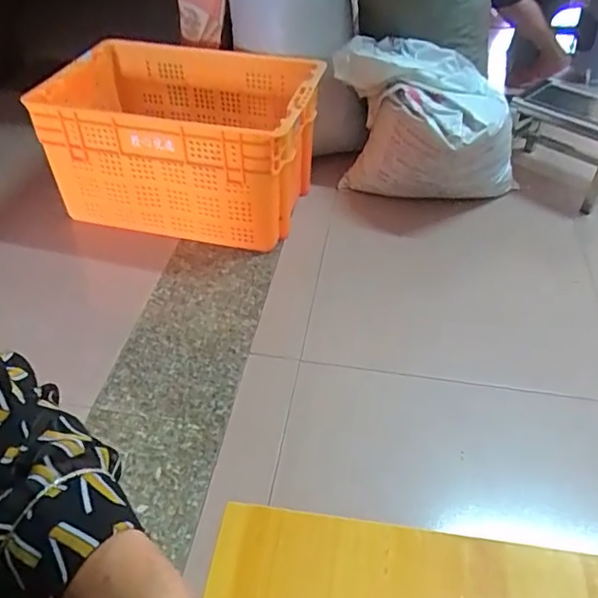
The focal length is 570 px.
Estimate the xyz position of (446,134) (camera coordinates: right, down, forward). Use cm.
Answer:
(34.2, -38.2, 132.8)

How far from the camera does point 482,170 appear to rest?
1.436 metres

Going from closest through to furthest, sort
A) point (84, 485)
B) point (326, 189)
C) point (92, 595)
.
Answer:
1. point (92, 595)
2. point (84, 485)
3. point (326, 189)

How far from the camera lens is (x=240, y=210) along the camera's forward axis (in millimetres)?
1287

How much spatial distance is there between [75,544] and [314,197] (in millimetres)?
1423

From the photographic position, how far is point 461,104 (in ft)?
4.418

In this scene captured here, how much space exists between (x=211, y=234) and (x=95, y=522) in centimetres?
111.5

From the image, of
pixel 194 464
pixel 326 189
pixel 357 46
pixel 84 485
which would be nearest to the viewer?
pixel 84 485

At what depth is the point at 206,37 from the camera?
4.915 feet

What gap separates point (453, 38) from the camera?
1.544 metres

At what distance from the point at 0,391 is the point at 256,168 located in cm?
96.4

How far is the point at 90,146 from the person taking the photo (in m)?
1.244

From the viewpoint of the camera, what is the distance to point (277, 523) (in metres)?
0.358

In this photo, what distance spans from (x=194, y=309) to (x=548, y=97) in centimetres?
128.8

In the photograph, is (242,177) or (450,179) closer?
(242,177)

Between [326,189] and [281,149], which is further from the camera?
[326,189]

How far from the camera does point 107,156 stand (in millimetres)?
1259

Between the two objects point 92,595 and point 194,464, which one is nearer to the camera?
point 92,595

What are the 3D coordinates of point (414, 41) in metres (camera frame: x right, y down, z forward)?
(0.295, -0.656, 1.455)

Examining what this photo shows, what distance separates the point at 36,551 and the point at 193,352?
86.2cm

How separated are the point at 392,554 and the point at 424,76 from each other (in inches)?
48.85

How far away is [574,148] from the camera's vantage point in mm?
1504

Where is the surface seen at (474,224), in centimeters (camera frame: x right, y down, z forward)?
(50.4, -21.4, 163.9)
